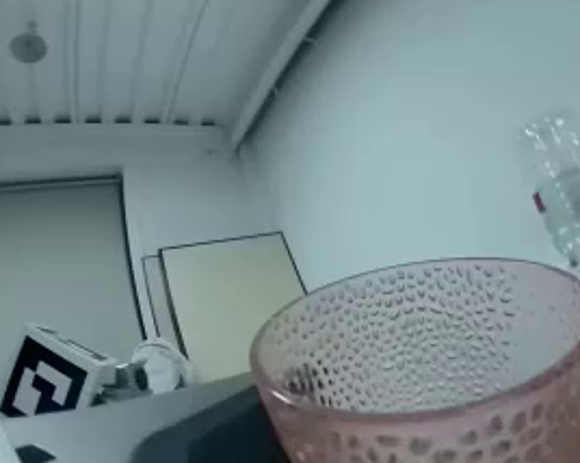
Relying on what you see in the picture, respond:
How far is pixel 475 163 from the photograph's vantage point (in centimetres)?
117.9

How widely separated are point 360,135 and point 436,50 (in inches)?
27.32

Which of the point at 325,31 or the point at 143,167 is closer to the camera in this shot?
the point at 325,31

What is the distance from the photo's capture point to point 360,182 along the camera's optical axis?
1.94 meters

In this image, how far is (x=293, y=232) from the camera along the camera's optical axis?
2.76 meters

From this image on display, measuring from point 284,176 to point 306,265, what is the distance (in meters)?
0.77

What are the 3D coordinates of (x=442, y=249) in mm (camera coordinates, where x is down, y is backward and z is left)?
(95, -1395, -687)

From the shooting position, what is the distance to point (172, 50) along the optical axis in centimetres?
259.3

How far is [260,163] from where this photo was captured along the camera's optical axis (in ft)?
10.83

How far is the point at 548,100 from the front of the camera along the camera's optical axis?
33.71 inches

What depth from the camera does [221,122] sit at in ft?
11.49

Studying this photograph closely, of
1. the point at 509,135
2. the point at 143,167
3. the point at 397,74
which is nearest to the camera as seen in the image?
the point at 509,135

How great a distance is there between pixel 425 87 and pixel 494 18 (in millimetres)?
474

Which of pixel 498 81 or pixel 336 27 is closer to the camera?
pixel 498 81

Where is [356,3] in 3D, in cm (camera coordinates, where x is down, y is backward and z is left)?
(-150.6, -188.0, -32.3)

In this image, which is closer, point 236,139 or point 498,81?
point 498,81

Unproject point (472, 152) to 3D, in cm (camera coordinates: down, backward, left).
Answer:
(-33.5, -118.7, -74.1)

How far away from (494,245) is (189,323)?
6.522 feet

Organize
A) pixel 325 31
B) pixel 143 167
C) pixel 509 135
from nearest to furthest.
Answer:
pixel 509 135
pixel 325 31
pixel 143 167

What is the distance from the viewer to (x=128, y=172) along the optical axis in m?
3.01

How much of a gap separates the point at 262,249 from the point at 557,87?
2320 mm

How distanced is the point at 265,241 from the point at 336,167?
94.8cm

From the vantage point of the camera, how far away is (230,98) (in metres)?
3.19
